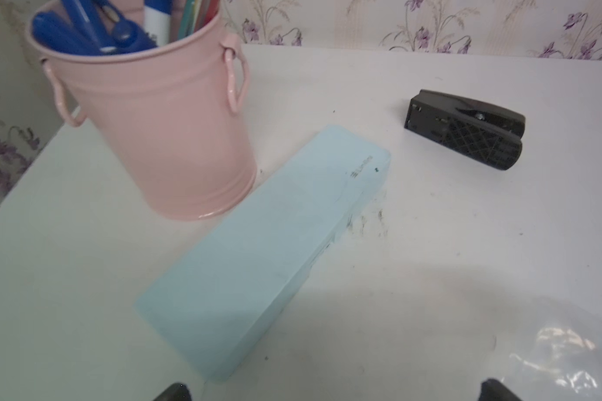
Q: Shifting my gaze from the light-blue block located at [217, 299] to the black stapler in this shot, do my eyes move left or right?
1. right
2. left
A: 1
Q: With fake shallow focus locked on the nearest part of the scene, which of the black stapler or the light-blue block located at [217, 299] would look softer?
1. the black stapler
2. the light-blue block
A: 1
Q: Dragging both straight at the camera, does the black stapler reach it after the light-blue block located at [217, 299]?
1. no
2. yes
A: 2
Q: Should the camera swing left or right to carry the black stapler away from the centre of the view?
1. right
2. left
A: 2
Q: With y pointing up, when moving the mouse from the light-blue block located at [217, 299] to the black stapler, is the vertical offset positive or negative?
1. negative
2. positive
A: 2
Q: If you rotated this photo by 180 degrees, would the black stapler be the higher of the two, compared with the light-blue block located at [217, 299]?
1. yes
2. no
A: 2
